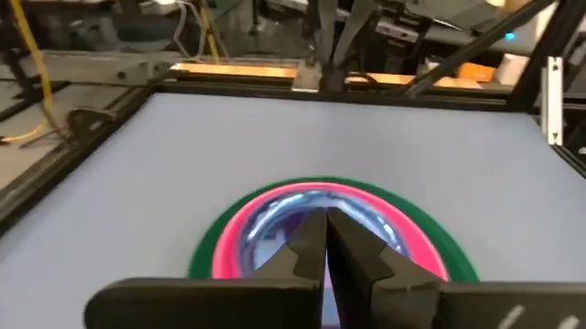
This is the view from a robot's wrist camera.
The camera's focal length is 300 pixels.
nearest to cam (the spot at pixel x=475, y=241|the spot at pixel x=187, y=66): The spot at pixel x=475, y=241.
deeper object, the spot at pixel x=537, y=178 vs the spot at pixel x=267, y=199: The spot at pixel x=537, y=178.
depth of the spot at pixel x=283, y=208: 29.8 cm.
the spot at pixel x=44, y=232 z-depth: 32.0 cm.
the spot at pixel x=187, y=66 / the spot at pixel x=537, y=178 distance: 71.7 cm.
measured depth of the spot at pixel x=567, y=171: 43.1 cm.
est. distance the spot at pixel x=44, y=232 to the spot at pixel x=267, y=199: 25.0 cm.
